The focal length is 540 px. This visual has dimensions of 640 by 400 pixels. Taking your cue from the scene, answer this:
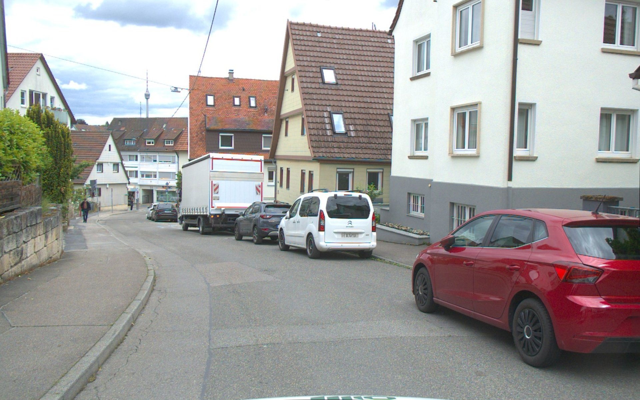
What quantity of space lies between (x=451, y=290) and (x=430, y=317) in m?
0.74

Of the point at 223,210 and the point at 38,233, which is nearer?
the point at 38,233

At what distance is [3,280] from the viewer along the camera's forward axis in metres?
8.86

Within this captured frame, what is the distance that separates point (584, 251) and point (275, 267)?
28.6ft

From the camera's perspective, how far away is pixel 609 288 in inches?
182

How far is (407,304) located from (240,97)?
4223 centimetres

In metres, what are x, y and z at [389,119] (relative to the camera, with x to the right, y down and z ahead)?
(3.25, -3.70, 27.19)

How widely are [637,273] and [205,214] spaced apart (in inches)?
864

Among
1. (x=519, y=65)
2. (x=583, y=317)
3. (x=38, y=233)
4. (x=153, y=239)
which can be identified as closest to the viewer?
(x=583, y=317)

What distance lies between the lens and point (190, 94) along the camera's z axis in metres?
47.2

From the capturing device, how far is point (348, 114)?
2665cm

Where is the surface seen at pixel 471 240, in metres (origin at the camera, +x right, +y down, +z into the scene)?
(1.78, 0.51, 6.56)

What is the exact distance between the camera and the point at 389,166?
25.8m

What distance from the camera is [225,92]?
48.4 meters

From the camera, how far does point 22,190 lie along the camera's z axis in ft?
38.1

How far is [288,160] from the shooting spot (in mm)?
31163

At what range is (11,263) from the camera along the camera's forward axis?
365 inches

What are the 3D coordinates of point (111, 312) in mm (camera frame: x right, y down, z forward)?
(-2804, 1444, 7048)

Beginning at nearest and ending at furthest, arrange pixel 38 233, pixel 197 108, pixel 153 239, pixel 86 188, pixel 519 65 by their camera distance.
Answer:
pixel 38 233, pixel 519 65, pixel 153 239, pixel 197 108, pixel 86 188

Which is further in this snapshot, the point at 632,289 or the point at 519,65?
the point at 519,65

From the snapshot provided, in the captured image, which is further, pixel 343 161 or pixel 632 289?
pixel 343 161

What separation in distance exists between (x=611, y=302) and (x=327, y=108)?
22484mm

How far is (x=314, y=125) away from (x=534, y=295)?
20.9m
